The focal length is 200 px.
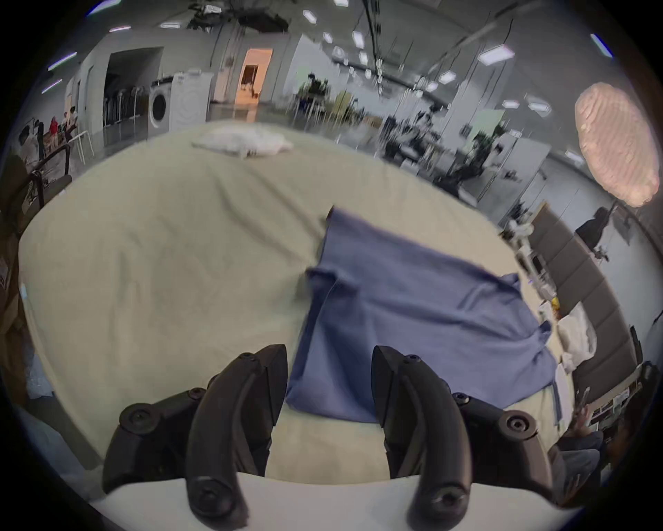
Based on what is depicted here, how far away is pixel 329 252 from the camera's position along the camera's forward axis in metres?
0.27

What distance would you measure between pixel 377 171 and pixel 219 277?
2.165 feet

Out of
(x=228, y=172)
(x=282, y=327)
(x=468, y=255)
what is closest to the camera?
(x=282, y=327)

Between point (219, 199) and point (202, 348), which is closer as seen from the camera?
point (202, 348)

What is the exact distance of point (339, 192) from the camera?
16.66 inches

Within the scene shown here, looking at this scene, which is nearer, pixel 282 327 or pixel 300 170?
pixel 282 327

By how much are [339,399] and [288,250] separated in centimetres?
18.5

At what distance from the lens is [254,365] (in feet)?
0.26

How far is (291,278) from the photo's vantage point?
223 mm

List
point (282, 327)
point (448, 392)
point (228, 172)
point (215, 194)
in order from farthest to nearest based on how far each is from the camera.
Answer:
point (228, 172) → point (215, 194) → point (282, 327) → point (448, 392)

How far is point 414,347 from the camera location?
0.20 m

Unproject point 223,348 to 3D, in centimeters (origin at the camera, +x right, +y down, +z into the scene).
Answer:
(-9.6, 7.3, 14.7)

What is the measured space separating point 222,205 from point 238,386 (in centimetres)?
29.1

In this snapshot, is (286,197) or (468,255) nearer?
(286,197)

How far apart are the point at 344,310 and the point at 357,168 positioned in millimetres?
556

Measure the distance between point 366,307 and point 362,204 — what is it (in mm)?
271

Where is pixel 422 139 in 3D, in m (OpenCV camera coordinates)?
(1.789, -2.516, 3.108)

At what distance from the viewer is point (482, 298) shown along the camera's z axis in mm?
309

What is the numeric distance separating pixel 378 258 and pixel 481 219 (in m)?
0.92

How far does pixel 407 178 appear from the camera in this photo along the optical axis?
0.74 metres

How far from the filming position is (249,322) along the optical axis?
0.17m

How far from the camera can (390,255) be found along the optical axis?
30.8cm

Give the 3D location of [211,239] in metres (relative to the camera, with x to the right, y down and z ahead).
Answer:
(-0.157, -0.035, 0.223)
